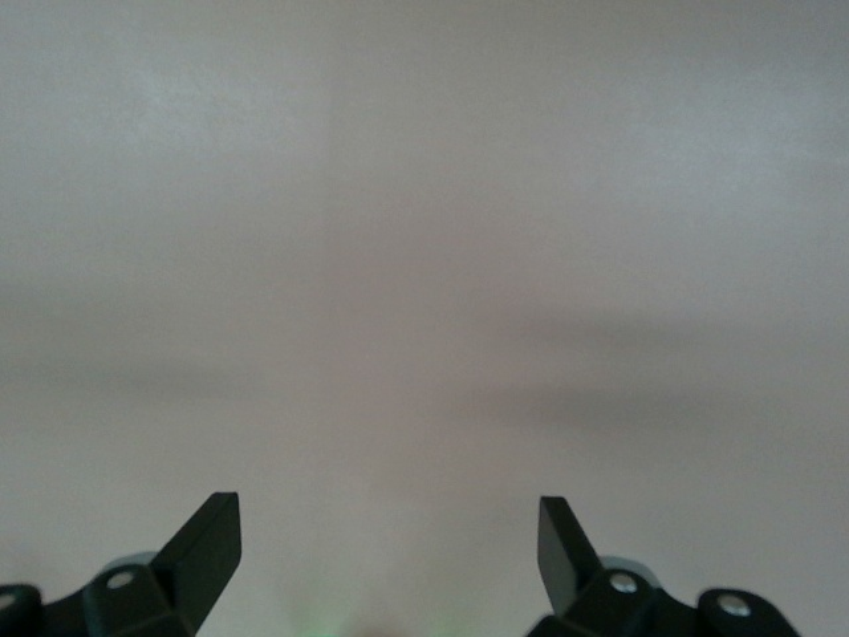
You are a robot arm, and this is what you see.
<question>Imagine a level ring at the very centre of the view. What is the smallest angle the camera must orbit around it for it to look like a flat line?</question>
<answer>77 degrees</answer>
